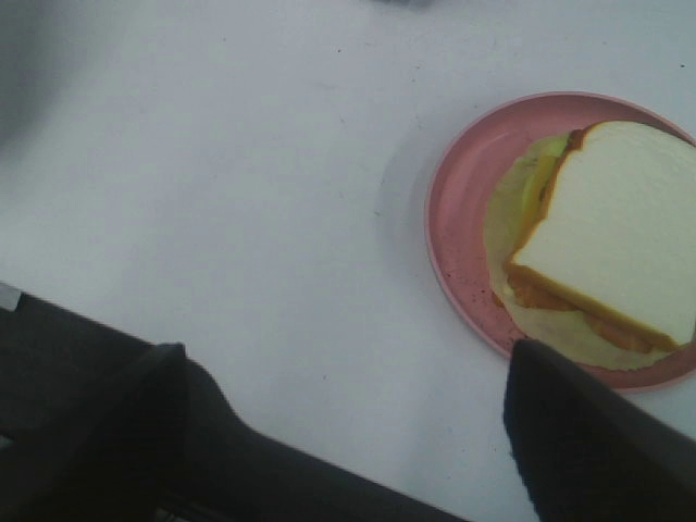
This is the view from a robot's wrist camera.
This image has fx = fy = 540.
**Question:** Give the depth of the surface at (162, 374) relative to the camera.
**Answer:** 10.2 cm

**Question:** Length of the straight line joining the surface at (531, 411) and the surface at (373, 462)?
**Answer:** 24.6 cm

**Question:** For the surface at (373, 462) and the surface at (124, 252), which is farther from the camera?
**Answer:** The surface at (124, 252)

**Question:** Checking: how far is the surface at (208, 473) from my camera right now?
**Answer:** 32.9 cm

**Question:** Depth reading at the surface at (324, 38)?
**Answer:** 44.4 cm

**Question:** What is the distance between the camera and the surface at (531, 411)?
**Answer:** 10.8 cm

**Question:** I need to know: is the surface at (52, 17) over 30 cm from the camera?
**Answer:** Yes

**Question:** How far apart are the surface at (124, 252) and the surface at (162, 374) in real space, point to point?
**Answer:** 30.6 cm

